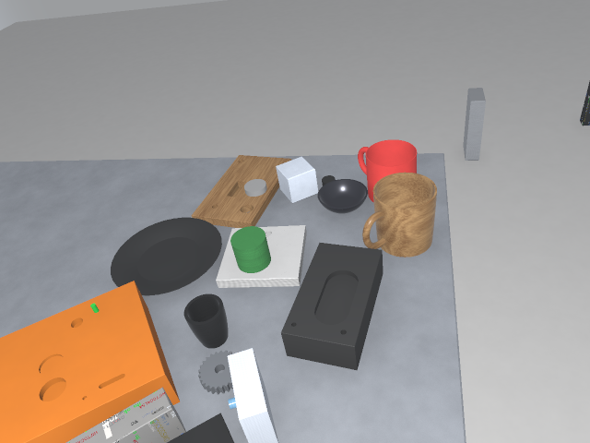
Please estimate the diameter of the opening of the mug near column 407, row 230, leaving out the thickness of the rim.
0.080 m.
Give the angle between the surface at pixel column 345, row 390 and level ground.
0°.
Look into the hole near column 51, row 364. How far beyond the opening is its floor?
0.003 m.
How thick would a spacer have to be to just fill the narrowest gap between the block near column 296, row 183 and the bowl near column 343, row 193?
0.019 m.
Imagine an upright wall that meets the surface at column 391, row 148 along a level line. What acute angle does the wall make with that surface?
0°.
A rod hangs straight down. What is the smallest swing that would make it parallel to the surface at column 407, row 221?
1°.
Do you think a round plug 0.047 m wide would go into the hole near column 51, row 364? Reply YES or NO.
NO.
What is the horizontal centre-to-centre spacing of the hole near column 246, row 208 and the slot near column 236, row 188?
0.066 m.
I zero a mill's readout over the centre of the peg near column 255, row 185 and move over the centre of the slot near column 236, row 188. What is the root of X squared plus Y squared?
0.038 m.
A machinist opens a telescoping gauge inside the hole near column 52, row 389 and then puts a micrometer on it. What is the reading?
0.029 m.
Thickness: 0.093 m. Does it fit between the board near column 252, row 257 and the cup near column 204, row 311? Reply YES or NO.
NO.
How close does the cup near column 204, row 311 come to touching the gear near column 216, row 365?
0.012 m.
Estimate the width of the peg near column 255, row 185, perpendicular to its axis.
0.039 m.
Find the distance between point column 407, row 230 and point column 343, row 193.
0.185 m.
